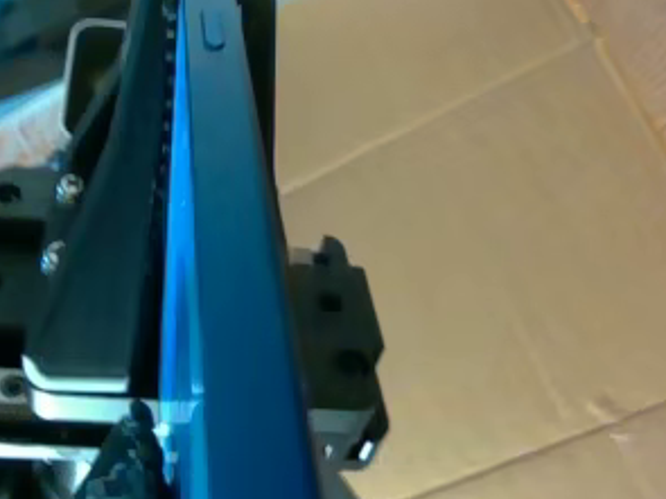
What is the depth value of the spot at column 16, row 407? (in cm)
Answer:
14.5cm
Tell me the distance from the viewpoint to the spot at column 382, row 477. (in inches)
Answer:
35.2in
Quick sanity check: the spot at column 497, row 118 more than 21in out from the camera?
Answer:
Yes
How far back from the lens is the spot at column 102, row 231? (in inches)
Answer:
4.8in
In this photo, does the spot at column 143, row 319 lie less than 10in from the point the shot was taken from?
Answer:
Yes
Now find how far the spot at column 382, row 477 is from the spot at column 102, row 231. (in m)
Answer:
0.821m
